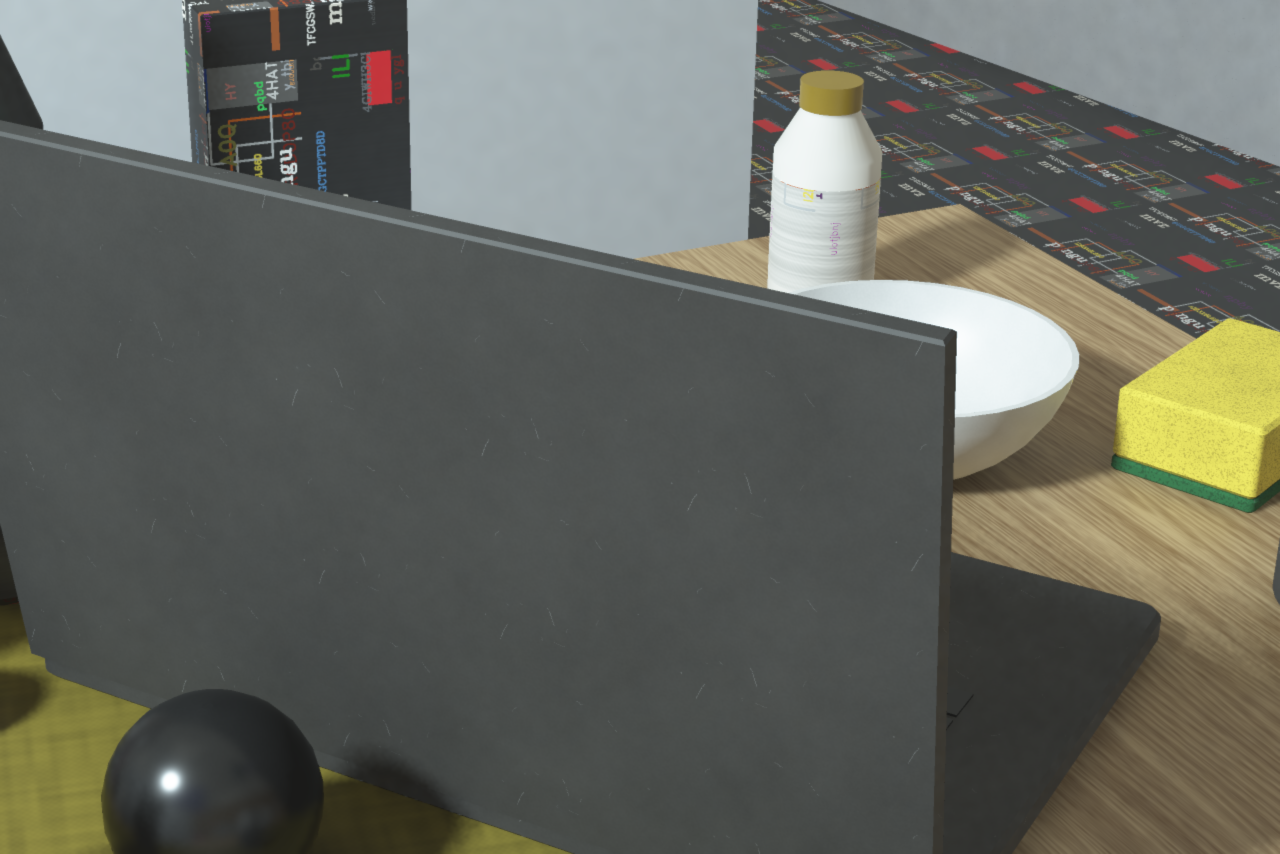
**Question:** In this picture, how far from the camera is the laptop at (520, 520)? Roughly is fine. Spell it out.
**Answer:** sixty-nine centimetres

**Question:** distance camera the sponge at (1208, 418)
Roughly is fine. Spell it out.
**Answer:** ninety-eight centimetres

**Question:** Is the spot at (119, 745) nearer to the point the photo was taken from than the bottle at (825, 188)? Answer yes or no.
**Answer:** yes

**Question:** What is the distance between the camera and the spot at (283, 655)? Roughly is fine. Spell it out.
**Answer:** seventy-eight centimetres

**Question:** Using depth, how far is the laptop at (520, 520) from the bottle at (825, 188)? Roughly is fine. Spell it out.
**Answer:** forty-eight centimetres

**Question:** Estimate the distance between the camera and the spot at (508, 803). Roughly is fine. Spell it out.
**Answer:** seventy-six centimetres

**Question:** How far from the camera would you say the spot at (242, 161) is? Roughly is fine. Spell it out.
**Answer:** one hundred seven centimetres

